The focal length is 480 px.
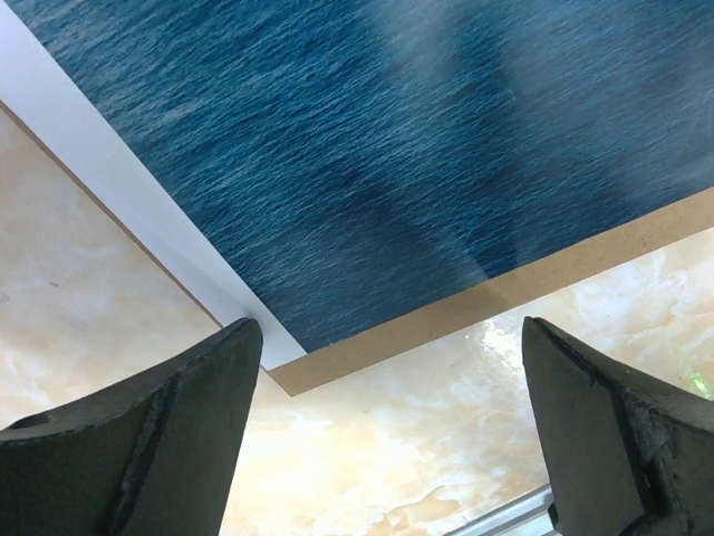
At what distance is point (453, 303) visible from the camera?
0.520 feet

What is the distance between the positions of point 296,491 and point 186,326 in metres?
0.107

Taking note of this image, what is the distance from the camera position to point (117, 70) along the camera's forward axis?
11.3 centimetres

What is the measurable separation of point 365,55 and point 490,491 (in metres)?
0.209

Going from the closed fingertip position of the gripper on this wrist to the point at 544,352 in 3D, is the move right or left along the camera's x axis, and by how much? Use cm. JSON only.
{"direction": "right", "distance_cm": 4.0}

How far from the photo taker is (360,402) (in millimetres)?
186

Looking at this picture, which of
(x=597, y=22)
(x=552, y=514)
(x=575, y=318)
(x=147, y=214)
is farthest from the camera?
(x=552, y=514)

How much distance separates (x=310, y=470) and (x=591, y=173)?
164mm

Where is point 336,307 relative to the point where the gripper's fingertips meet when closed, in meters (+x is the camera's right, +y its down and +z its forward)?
(-0.017, -0.007, 0.008)

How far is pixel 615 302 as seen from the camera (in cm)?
16.2

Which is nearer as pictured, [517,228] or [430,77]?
[430,77]

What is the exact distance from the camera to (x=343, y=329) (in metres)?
0.163

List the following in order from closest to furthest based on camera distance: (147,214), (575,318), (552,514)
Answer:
(147,214)
(575,318)
(552,514)

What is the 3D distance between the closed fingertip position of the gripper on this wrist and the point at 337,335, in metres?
0.023

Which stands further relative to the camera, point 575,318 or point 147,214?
point 575,318

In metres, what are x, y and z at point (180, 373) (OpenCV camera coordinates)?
(-0.036, 0.022, 0.102)

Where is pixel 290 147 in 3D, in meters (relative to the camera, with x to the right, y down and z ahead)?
(-0.017, -0.031, 0.125)

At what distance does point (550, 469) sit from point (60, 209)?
0.147 m

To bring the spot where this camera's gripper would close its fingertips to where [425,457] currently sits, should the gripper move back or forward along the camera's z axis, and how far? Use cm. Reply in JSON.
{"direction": "forward", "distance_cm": 6.2}

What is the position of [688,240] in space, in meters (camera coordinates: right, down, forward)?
(0.108, -0.009, 0.148)

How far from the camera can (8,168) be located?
0.412ft

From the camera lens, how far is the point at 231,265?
145mm

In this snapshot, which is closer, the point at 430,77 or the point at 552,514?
the point at 430,77

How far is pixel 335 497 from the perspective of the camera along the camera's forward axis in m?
0.225

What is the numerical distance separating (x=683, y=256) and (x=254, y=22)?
0.146m

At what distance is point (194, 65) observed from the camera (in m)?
0.112

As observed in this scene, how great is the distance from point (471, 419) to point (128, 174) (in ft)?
0.502
